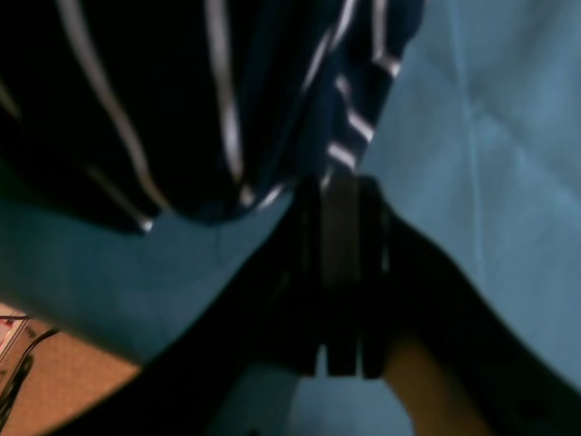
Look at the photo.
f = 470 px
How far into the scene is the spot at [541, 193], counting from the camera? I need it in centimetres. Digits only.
21.9
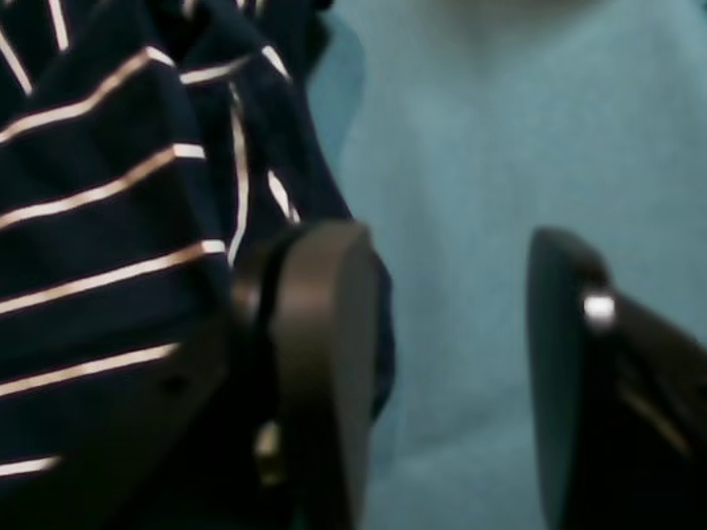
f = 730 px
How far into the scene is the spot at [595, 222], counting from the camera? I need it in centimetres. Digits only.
22.0
